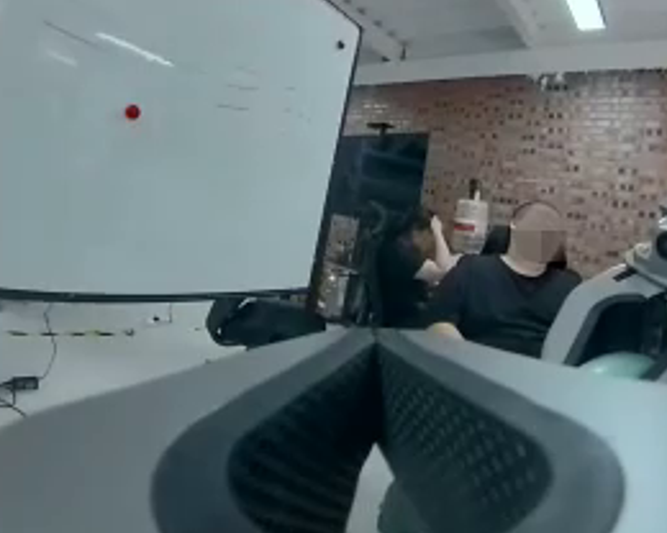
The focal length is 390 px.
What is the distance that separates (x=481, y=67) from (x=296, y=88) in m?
3.094

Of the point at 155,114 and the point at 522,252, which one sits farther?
the point at 522,252

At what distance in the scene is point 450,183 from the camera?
11.894 feet

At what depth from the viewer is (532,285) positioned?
1.357 meters

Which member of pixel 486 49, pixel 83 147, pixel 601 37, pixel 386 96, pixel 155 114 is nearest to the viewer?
pixel 83 147

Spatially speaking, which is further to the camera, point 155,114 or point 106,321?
point 106,321

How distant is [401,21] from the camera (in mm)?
3503

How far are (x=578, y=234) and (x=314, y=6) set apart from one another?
2859mm

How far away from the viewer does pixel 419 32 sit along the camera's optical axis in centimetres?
367.7

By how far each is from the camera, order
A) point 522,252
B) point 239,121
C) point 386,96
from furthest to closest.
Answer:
point 386,96 > point 522,252 > point 239,121

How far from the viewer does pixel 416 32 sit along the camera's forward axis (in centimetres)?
369.2

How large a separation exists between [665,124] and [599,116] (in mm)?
569

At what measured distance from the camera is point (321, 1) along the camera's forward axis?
1052 millimetres

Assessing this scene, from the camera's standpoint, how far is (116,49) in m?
0.680

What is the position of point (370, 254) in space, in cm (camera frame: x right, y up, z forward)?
(20.9, 6.1, 223.9)

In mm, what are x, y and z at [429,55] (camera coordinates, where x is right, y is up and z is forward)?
(1066, 2311, 3760)

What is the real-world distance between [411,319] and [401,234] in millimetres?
477

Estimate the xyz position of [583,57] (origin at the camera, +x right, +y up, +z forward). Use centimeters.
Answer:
(225.7, 173.5, 267.5)

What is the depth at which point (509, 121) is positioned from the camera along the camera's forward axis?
3195mm

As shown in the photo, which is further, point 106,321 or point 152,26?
point 106,321

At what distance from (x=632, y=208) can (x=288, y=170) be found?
2881 millimetres

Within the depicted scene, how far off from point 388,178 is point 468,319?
189.9 cm

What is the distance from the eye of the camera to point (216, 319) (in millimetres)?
2113
